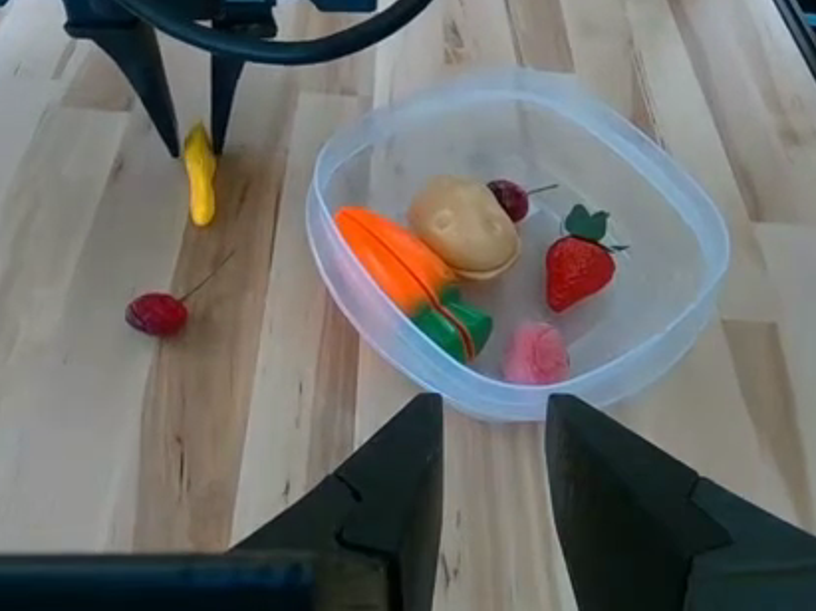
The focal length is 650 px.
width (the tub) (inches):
7.8
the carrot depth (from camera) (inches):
10.7
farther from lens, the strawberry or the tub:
tub
